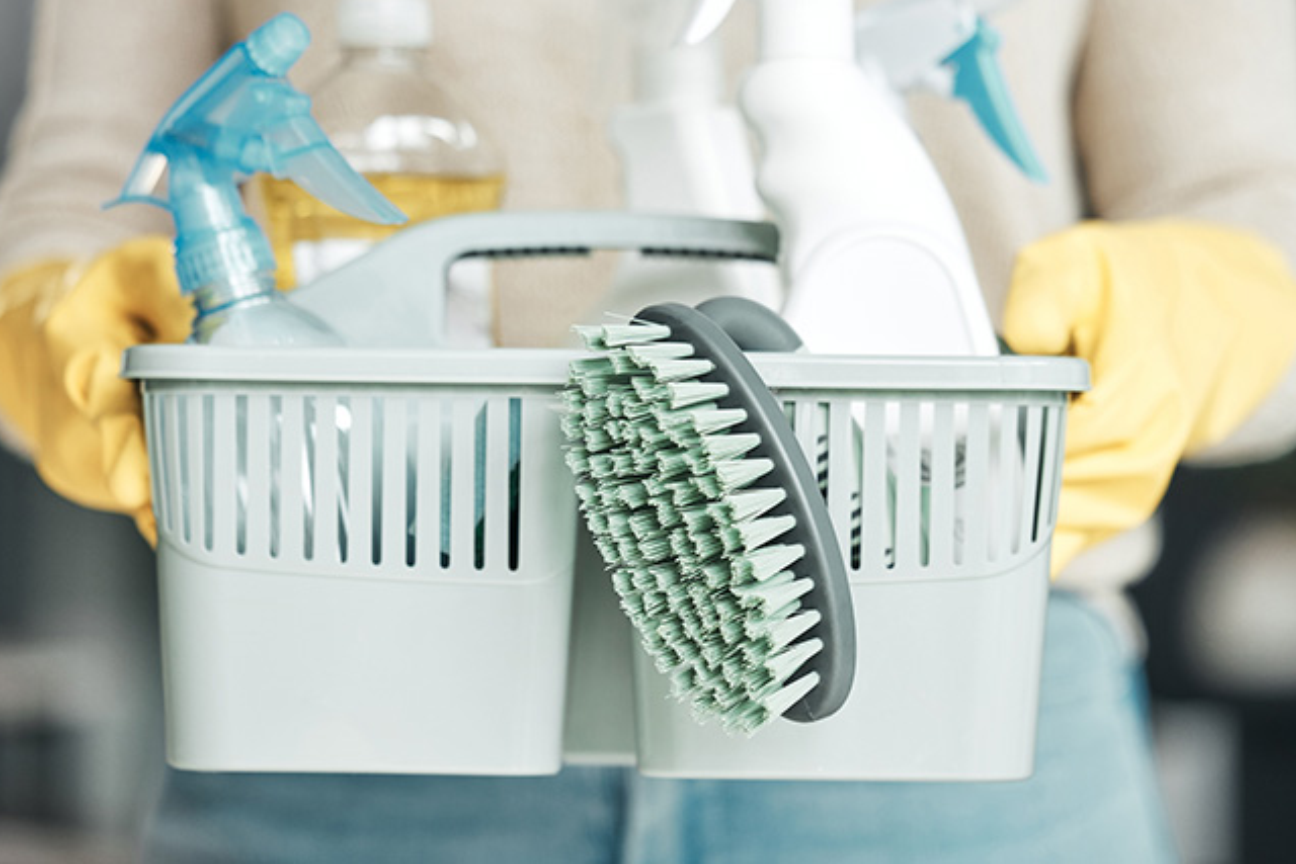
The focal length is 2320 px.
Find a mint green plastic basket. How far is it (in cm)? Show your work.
Pixel: (474, 561)
Edges: (158, 521), (1041, 561)
Size in the image = sqrt((1041 - 158)^2 + (561 - 521)^2) = 884 px
Physical size ≈ 28.5 cm
Depth = focal length * physical size / size in the image = 2320 * 28.5 / 884 = 74.8 cm
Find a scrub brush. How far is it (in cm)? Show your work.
Pixel: (707, 519)
Edges: (622, 324), (800, 721)
Size in the image = sqrt((800 - 622)^2 + (721 - 324)^2) = 435 px
Physical size ≈ 12.9 cm
Depth = focal length * physical size / size in the image = 2320 * 12.9 / 435 = 68.8 cm
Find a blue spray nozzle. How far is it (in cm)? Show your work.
Pixel: (241, 148)
Edges: (185, 290), (302, 23)
Size in the image = sqrt((302 - 185)^2 + (290 - 23)^2) = 292 px
Physical size ≈ 9.9 cm
Depth = focal length * physical size / size in the image = 2320 * 9.9 / 292 = 78.7 cm
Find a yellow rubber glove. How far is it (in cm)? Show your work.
Pixel: (1151, 355)
Edges: (1054, 569), (1207, 225)
Size in the image = sqrt((1207 - 1054)^2 + (569 - 225)^2) = 376 px
Physical size ≈ 14.3 cm
Depth = focal length * physical size / size in the image = 2320 * 14.3 / 376 = 88.2 cm
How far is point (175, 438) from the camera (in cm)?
74.8
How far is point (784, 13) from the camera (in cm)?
81.3
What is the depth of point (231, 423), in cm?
73.8
